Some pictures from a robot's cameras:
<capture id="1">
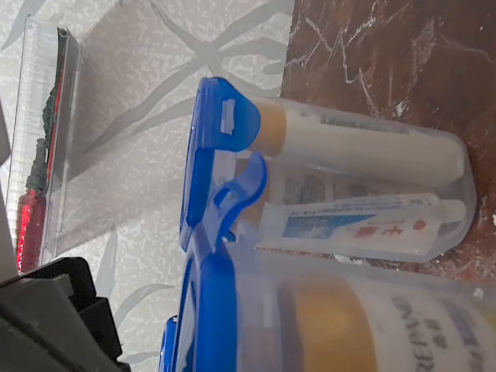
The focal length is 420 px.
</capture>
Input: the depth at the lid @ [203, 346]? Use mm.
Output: 93 mm
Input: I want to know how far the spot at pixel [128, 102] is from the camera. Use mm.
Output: 705 mm
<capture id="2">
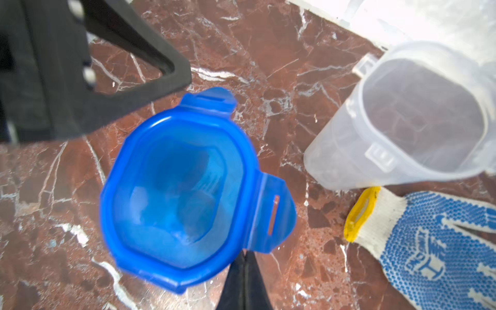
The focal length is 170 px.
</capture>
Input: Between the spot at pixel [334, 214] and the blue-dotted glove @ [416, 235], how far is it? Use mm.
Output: 90 mm
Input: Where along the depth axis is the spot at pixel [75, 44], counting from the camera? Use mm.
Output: 62 mm
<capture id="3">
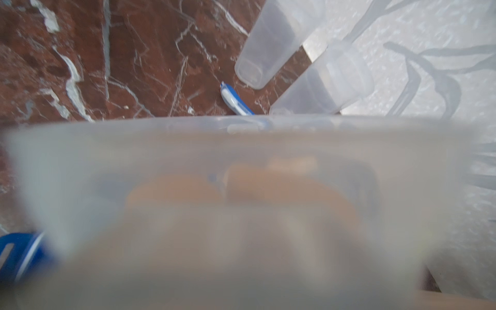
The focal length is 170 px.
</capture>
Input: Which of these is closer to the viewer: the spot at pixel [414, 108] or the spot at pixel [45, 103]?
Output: the spot at pixel [45, 103]
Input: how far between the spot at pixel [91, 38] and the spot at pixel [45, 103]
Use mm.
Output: 100 mm
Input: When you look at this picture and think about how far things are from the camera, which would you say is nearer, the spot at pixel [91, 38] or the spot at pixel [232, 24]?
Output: the spot at pixel [91, 38]
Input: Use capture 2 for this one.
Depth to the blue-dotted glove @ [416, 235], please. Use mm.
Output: 202 mm
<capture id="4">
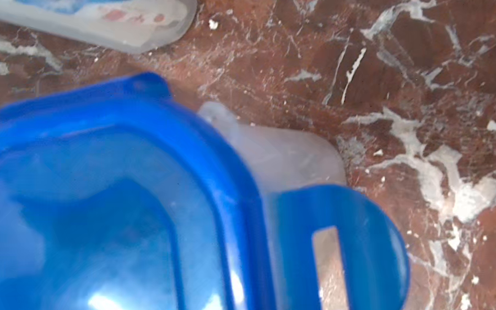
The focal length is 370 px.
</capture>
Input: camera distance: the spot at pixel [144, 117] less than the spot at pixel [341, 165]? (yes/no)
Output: yes
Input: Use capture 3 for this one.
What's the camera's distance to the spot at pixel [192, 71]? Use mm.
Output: 277 mm
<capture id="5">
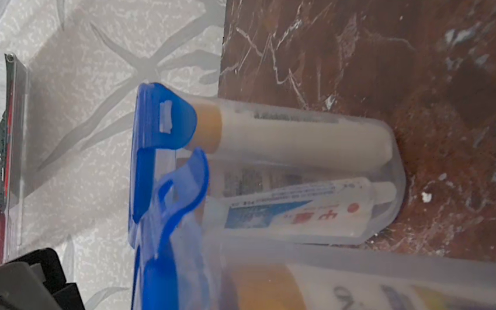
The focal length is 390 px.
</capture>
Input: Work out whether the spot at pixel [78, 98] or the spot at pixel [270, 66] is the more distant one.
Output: the spot at pixel [78, 98]
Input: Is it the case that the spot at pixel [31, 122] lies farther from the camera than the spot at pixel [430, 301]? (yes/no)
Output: yes
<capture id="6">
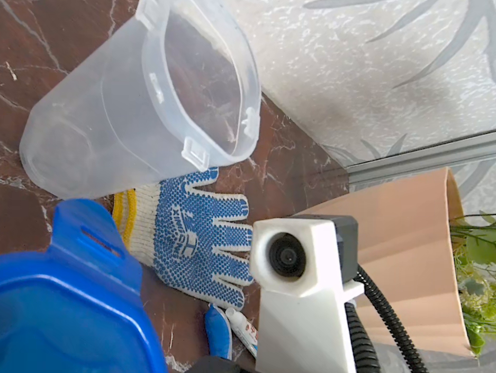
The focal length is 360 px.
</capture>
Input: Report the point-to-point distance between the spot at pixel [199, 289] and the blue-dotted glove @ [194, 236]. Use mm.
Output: 49 mm
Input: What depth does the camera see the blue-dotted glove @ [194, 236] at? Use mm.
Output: 342 mm
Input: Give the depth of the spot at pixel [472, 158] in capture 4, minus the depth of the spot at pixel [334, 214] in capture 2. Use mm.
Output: -41 mm
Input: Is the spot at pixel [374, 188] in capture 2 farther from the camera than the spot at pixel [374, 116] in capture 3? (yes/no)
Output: no
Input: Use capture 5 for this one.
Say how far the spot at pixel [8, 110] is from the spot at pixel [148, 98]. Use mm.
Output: 488 mm
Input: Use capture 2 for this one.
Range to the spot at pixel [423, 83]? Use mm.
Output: 123 mm
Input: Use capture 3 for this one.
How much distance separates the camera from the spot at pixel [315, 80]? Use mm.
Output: 226 mm
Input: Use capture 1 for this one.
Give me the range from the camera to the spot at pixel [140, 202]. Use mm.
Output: 728 mm
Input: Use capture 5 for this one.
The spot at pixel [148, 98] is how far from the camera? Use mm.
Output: 200 mm
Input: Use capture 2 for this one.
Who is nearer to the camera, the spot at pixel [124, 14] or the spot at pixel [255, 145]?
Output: the spot at pixel [124, 14]
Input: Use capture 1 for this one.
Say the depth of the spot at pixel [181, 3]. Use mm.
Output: 702 mm
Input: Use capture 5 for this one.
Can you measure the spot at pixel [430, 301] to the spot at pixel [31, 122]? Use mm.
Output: 686 mm
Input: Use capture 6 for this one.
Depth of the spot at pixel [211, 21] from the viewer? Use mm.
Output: 197 mm
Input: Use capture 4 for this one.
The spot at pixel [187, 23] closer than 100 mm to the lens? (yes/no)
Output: no
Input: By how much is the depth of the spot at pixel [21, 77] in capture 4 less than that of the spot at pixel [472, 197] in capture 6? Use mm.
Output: 530 mm
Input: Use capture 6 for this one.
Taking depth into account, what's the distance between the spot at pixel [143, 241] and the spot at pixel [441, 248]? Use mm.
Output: 284 mm
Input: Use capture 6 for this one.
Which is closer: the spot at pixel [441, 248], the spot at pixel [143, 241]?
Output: the spot at pixel [143, 241]
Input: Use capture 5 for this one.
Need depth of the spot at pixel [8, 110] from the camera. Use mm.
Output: 566 mm
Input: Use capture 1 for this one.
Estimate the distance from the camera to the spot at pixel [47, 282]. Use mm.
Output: 145 mm
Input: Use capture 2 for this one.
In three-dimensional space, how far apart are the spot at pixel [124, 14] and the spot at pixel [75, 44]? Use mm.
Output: 30 mm
